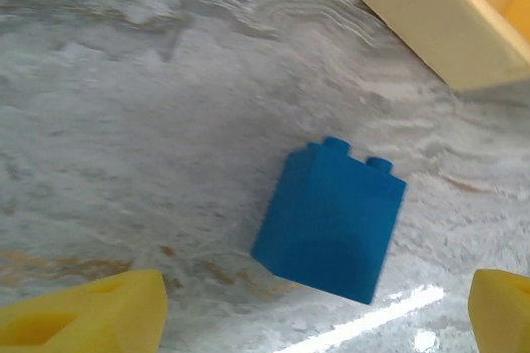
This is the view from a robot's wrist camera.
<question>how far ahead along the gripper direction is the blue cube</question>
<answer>About 0.9 inches.</answer>
